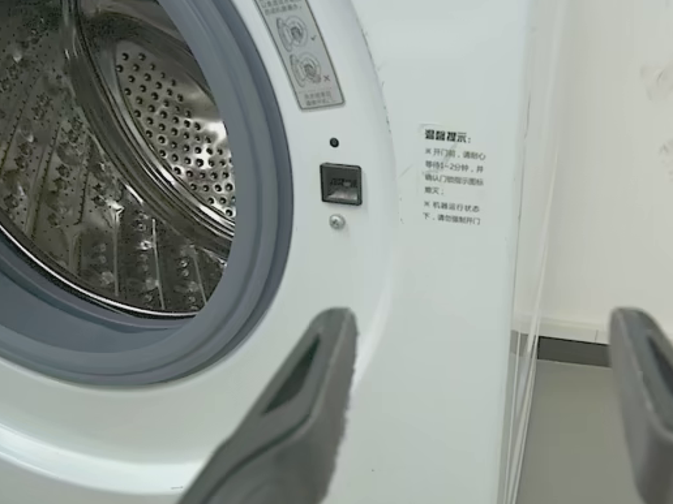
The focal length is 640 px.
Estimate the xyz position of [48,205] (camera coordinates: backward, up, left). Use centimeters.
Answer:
(-78.1, 5.0, 30.8)

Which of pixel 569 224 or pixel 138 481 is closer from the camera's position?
pixel 138 481

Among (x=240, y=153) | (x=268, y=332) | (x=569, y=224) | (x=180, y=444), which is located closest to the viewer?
(x=240, y=153)

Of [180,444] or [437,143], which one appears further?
[180,444]

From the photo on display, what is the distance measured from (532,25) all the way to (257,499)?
25.4cm

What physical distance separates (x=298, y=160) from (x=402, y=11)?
105mm

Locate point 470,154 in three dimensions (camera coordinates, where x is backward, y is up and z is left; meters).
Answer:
(-0.305, 0.047, -0.063)

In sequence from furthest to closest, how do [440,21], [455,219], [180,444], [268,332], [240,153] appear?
[180,444]
[268,332]
[240,153]
[455,219]
[440,21]

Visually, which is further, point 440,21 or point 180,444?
point 180,444

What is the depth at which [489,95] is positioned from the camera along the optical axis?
0.290 m

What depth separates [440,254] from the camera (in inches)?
13.04

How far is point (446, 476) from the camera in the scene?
394mm

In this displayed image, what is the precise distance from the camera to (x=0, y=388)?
0.538 metres

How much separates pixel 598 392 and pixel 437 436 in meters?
0.639

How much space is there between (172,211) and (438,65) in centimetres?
61.8

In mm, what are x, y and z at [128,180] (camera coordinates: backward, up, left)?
(-845, 85, 244)

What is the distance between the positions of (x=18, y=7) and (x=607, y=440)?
86.0 centimetres

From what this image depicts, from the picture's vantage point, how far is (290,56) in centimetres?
34.0

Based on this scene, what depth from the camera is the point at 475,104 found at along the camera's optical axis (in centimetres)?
29.4

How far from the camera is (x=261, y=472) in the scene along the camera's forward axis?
80mm

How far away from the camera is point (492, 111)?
0.959ft

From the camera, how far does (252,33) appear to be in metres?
0.343

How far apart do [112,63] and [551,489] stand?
29.33 inches
